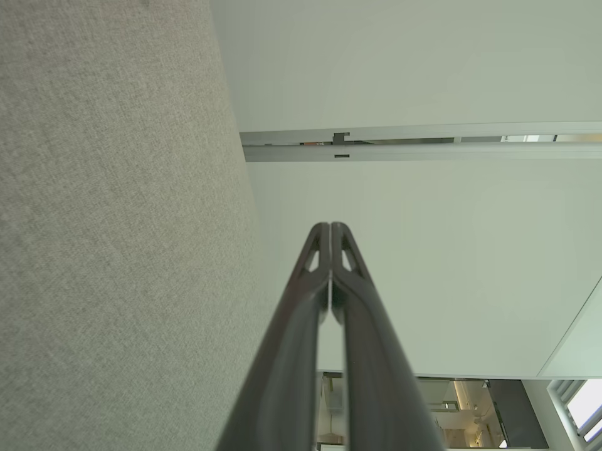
Q: Estimate depth: point (206,278). Round it.
A: 30 cm
Q: Estimate depth: point (441,31). Round it.
A: 52 cm
Q: Estimate depth: point (382,37). Round it.
A: 55 cm
Q: Estimate depth: point (231,288). Round it.
A: 35 cm
